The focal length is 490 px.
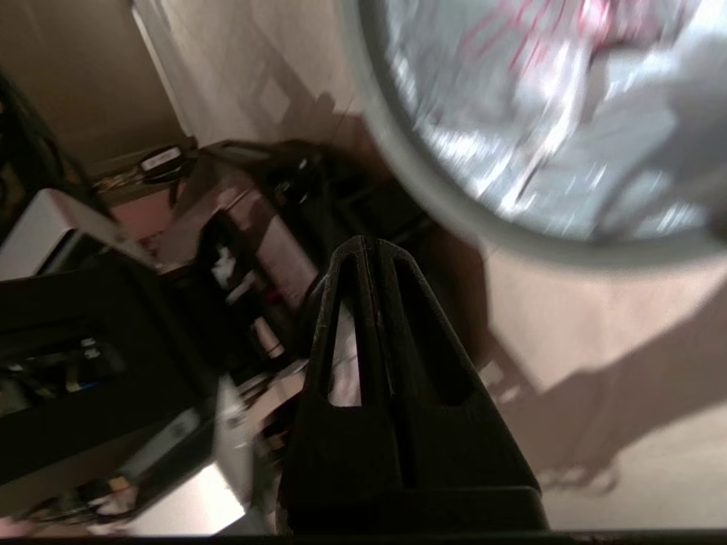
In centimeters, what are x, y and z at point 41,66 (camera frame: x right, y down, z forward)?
(-77.9, -49.9, 112.2)

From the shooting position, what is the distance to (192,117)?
47.14 inches

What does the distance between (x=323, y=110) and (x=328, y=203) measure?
300 millimetres

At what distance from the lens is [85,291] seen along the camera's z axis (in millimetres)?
434

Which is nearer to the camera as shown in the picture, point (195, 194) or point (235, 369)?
point (235, 369)

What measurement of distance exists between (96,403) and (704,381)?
58.2 cm

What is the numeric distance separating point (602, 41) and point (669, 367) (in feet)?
1.246

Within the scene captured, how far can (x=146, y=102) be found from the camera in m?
1.275

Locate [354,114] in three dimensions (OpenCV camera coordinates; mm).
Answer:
(-15, -238, 734)

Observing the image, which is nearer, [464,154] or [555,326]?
[464,154]

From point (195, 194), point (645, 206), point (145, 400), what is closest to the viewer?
point (645, 206)

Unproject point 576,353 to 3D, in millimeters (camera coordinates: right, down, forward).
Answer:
(263, 100, 619)

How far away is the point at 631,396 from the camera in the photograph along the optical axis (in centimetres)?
58.8

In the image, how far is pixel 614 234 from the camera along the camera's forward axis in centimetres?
26.9

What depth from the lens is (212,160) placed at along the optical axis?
0.611m

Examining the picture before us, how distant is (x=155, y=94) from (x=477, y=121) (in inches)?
47.64

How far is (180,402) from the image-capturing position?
435 millimetres

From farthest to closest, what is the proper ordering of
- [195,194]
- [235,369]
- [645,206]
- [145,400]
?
[195,194] → [235,369] → [145,400] → [645,206]

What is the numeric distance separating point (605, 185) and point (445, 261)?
0.439 m

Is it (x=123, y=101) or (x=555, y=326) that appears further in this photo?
(x=123, y=101)

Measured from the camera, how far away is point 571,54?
12.48 inches

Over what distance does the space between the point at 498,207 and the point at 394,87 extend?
10.6 centimetres

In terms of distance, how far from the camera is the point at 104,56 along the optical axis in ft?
3.876
